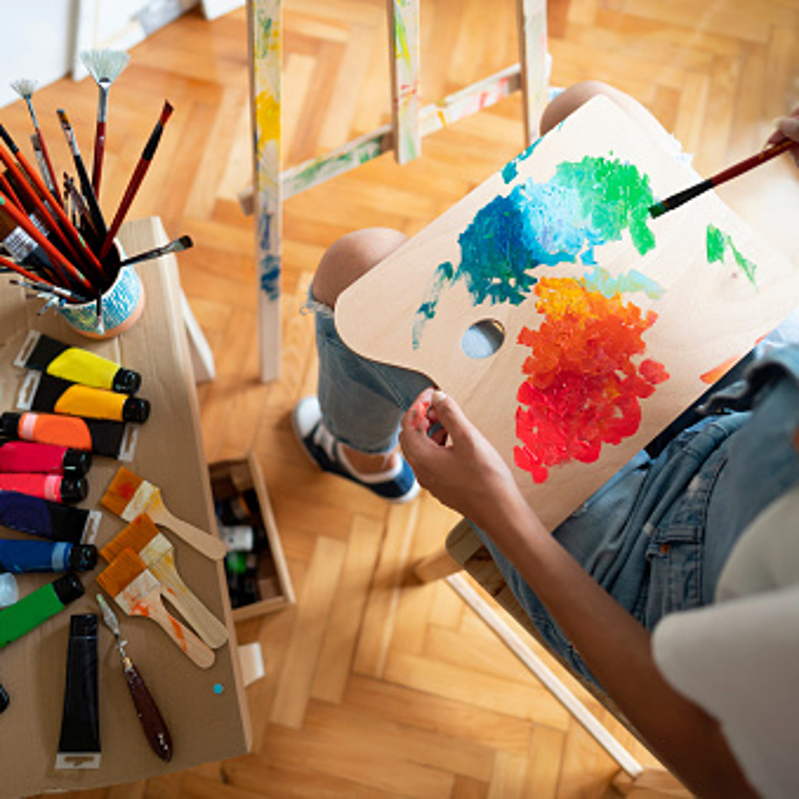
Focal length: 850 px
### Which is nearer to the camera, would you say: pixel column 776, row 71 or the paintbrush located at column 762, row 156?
the paintbrush located at column 762, row 156

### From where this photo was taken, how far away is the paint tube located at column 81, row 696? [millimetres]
739 millimetres

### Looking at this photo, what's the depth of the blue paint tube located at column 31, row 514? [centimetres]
78.4 centimetres

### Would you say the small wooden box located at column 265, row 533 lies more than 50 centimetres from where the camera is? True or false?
true

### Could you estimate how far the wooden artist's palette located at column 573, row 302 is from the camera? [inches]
29.7 inches

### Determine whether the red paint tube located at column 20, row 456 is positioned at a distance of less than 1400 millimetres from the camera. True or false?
true

